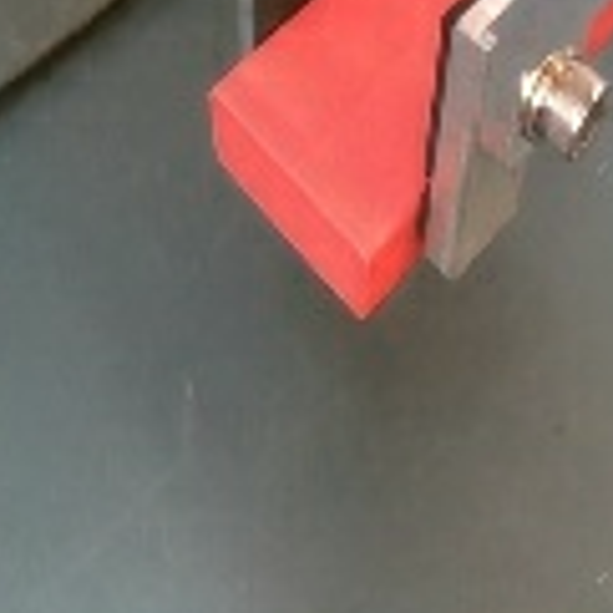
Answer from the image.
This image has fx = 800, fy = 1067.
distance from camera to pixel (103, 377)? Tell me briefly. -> It's about 195 millimeters away.
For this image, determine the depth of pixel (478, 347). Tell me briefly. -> Estimated at 200 millimeters.
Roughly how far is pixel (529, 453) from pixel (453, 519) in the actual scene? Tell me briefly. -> approx 23 millimeters
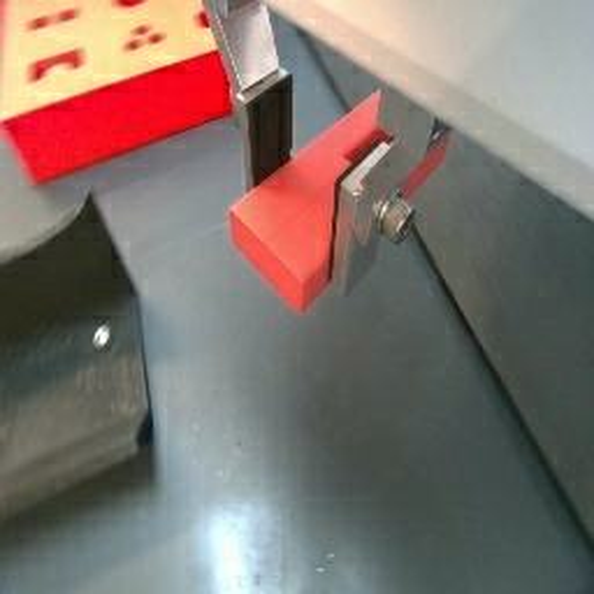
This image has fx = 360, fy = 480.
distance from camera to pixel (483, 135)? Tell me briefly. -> It's about 66 millimeters away.
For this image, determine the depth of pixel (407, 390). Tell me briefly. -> Estimated at 224 millimeters.
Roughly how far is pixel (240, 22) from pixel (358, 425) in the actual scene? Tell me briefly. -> approx 168 millimeters
